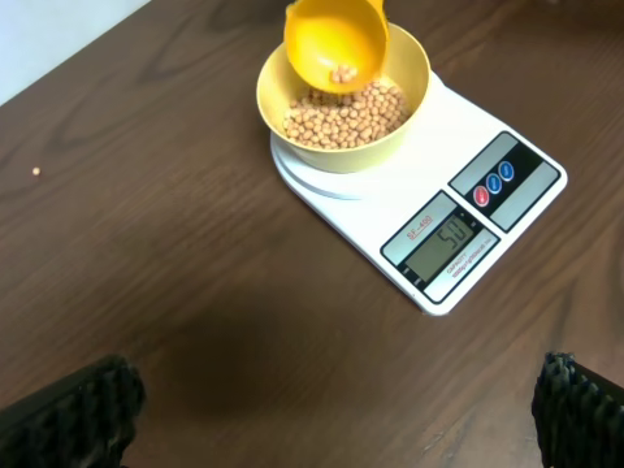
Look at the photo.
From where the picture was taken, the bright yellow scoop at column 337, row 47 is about 28 centimetres away.
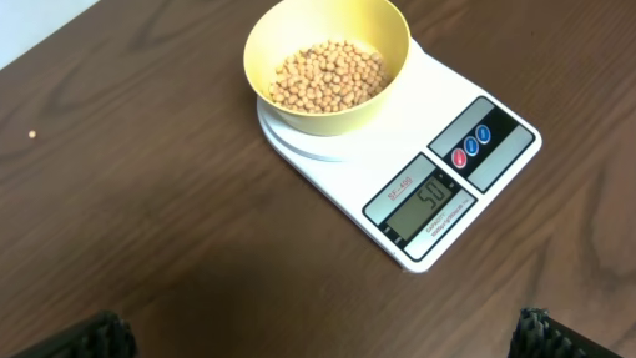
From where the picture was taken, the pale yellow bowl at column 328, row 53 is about 33 centimetres away.
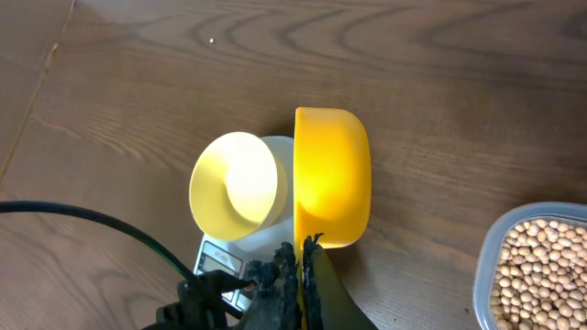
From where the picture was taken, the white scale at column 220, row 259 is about 38 centimetres away.
